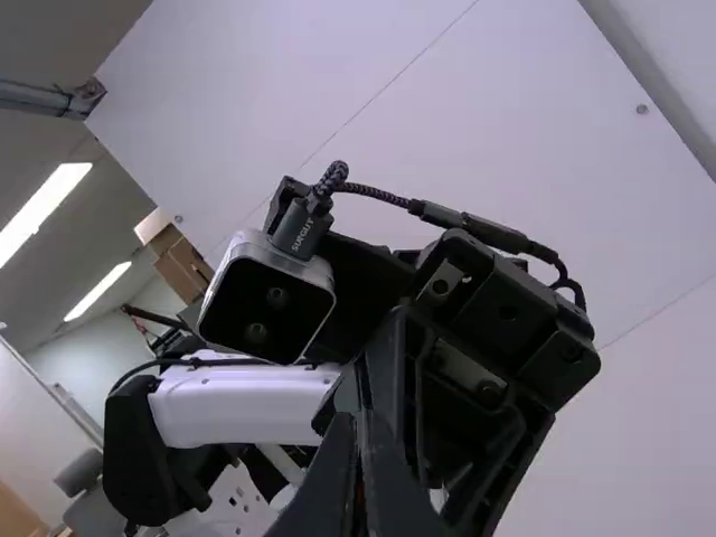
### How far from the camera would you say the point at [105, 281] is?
4.365 m

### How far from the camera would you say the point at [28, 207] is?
2.814 m

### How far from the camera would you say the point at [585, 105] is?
0.708 m

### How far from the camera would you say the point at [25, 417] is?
3.597 m

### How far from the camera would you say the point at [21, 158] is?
2.480 m

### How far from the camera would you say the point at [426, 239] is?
0.787 m

